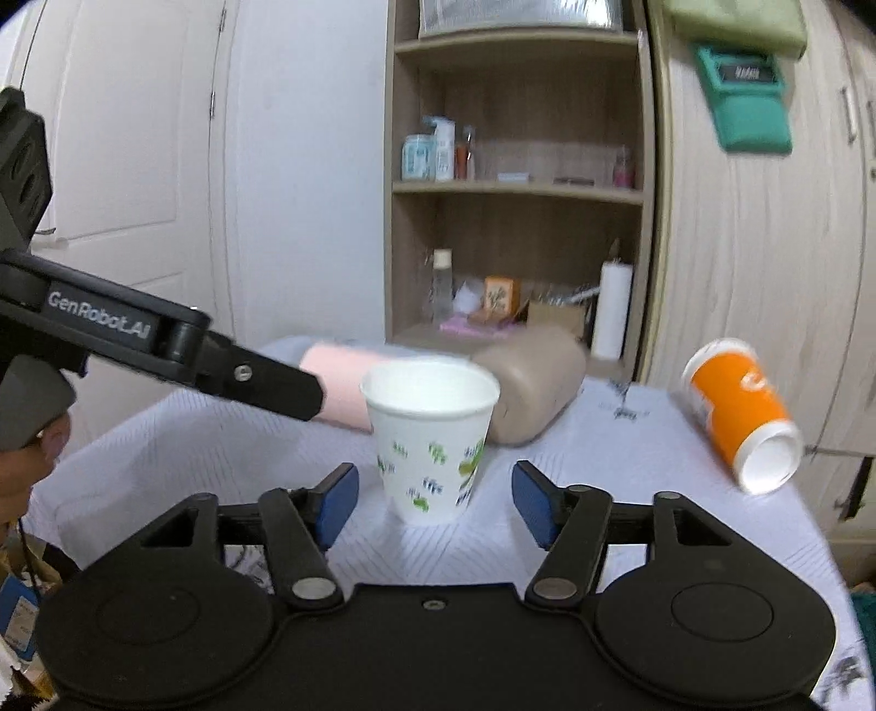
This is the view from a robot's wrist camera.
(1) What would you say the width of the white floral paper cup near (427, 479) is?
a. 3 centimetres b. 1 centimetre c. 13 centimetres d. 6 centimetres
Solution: d
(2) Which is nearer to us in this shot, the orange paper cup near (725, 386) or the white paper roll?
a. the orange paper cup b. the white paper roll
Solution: a
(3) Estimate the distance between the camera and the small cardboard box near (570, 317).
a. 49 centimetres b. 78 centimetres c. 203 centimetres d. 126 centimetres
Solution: b
